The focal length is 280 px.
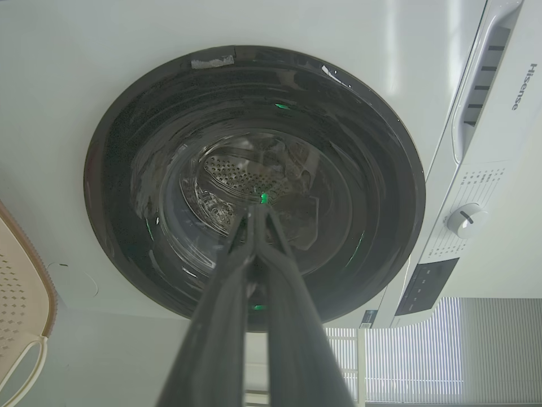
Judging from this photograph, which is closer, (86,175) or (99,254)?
(86,175)

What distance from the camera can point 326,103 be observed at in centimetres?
32.6

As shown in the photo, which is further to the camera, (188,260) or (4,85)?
(188,260)

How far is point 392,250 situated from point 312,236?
130 mm

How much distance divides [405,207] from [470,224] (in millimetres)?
153

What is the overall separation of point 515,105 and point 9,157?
29.36 inches

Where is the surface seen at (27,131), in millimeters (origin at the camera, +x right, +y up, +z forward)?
(-363, 107, 391)

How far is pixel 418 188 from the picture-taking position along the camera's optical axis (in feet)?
1.25

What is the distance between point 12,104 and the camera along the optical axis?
0.37 meters

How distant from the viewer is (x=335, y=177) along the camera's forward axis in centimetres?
40.9

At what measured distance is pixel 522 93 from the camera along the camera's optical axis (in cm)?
34.8

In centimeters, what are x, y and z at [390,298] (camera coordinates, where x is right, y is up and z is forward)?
(26.0, -20.8, 61.7)

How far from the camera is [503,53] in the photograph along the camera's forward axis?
0.32 metres

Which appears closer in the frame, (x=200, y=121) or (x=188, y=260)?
(x=200, y=121)

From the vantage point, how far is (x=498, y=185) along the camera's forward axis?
43.4cm

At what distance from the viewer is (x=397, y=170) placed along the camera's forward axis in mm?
368

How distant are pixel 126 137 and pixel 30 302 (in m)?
0.35
